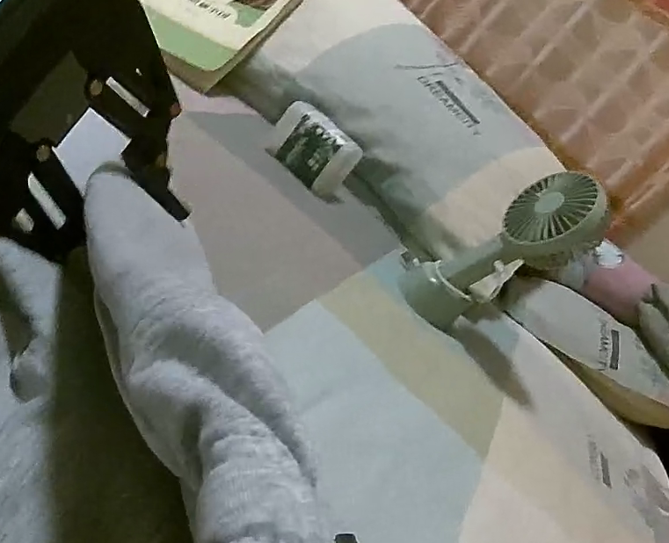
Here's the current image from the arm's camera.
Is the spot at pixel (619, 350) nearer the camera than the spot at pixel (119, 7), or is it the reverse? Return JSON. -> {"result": "spot at pixel (119, 7)"}
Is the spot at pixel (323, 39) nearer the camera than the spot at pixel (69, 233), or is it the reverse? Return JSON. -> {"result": "spot at pixel (69, 233)"}
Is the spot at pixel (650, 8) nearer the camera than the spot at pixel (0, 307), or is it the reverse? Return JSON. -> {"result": "spot at pixel (0, 307)"}
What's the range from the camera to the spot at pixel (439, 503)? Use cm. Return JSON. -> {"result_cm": 37}
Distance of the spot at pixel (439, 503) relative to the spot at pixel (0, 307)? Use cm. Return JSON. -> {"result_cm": 27}
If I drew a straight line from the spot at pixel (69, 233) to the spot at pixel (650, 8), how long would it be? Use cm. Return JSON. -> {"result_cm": 245}
